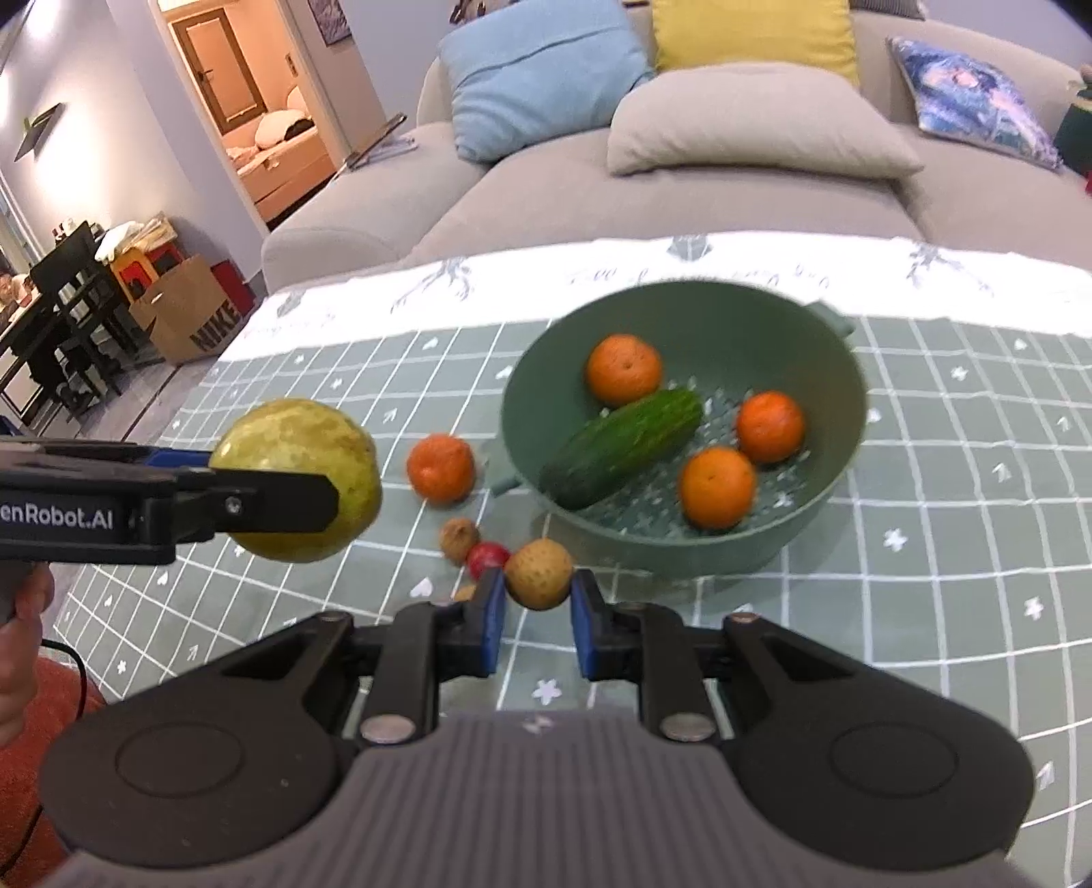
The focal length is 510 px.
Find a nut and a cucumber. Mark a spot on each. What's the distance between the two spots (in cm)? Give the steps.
Nut: pixel (459, 538), depth ≈ 30.1 cm
Cucumber: pixel (625, 448), depth ≈ 25.0 cm
Offset in the image plane ≈ 10.4 cm
Depth offset = 30.1 − 25.0 = 5.1 cm
Total distance = √(offset in the image plane² + depth offset²) = √(10.4² + 5.1²) = 11.6 cm
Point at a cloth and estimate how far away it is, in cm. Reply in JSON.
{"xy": [956, 479], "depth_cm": 24.6}
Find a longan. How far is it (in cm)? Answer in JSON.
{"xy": [540, 572], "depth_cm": 14.3}
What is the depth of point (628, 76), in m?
0.779
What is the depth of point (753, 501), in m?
0.286
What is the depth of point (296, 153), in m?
2.800
